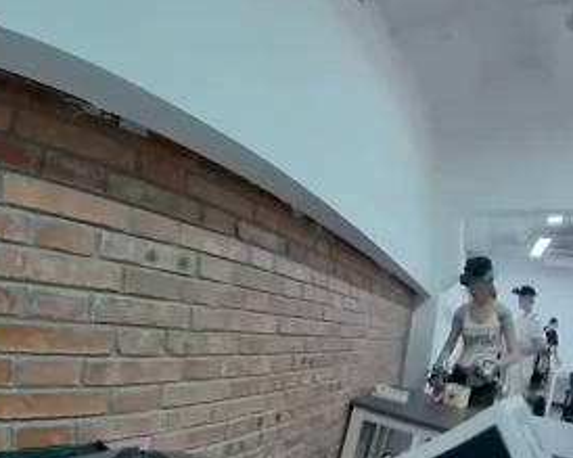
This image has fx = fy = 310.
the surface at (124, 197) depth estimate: 53.8 centimetres.
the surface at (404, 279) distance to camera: 200.4 centimetres.
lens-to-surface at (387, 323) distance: 201.2 centimetres.
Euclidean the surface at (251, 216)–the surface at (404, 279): 142.2 centimetres.
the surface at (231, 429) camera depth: 75.1 centimetres.
